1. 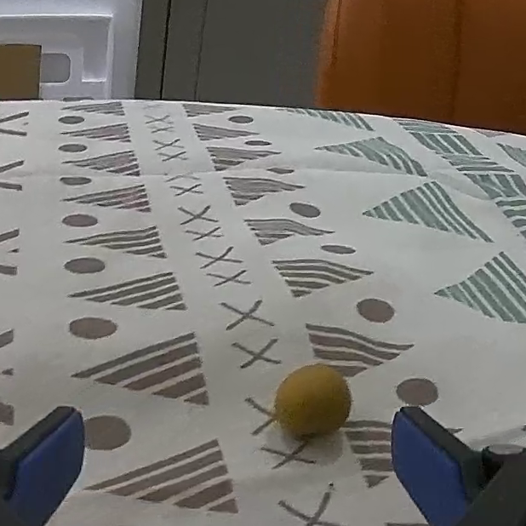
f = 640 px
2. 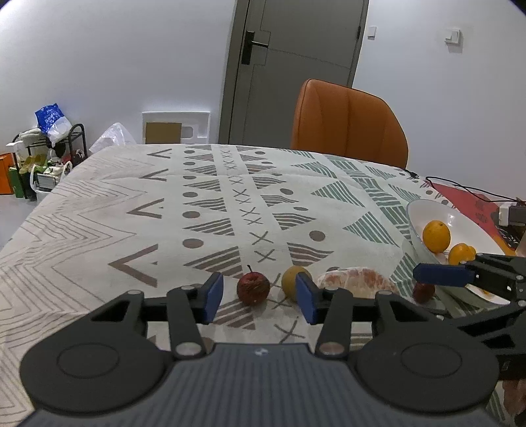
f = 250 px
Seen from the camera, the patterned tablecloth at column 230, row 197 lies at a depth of 29.9 centimetres.
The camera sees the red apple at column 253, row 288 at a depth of 17.5 centimetres.
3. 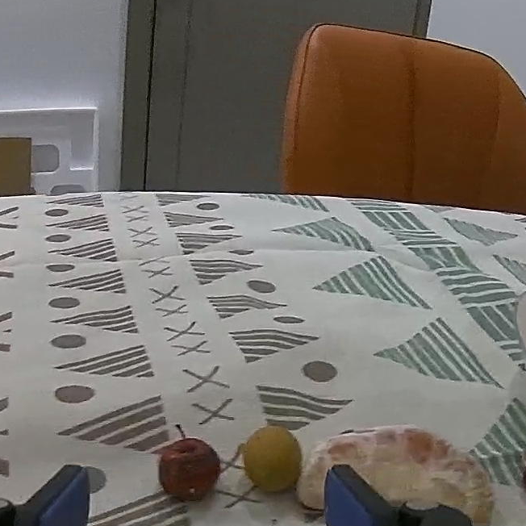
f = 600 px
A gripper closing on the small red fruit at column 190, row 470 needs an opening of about 2.6 centimetres.
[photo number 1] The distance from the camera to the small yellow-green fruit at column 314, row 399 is 21.8 centimetres.
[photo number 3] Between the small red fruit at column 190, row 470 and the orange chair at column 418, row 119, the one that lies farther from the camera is the orange chair.
